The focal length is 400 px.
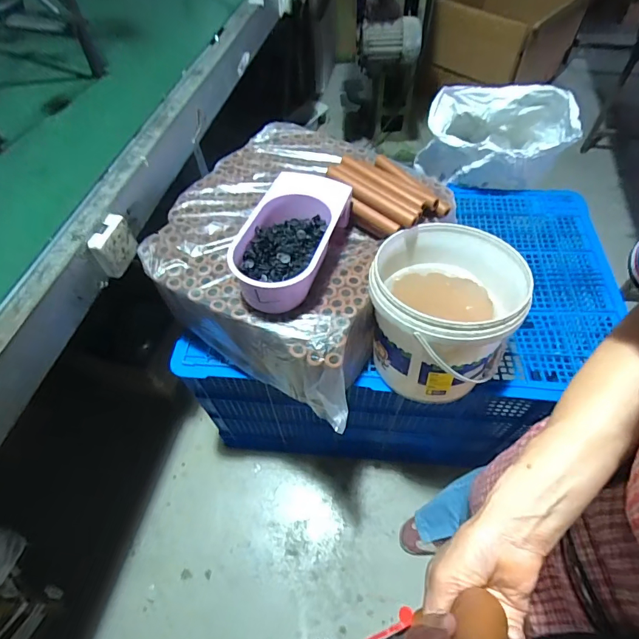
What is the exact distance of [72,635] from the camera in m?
1.047

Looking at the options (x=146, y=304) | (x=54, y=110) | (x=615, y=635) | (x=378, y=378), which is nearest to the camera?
(x=615, y=635)

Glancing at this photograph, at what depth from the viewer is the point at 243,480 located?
1.252 meters

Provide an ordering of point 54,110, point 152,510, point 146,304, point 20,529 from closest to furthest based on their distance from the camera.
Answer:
point 54,110
point 20,529
point 152,510
point 146,304

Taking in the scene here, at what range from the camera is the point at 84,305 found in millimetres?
726

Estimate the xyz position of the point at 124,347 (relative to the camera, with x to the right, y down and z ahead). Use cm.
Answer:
(-63.4, 9.0, 131.4)

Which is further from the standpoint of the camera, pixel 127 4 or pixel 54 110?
pixel 127 4

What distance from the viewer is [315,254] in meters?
0.665

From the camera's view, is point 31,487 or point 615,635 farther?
point 31,487

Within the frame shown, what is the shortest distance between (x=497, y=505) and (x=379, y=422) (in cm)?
72.2

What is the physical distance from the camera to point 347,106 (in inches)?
93.47

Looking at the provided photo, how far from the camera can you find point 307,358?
0.654 m

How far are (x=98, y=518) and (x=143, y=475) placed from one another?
15.3 centimetres

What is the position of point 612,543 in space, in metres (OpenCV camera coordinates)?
(0.278, 0.213, 0.383)

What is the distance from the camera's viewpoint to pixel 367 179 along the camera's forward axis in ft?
2.706

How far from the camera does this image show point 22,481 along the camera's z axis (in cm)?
106.4

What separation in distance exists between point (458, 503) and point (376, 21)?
1.641m

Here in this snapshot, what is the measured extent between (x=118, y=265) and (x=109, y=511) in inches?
32.05

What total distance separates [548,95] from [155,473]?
1602mm

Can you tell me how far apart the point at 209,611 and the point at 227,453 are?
1.358ft

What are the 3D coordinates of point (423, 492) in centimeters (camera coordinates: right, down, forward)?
(31.3, 52.2, 121.9)

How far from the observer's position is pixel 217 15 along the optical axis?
1.311 meters
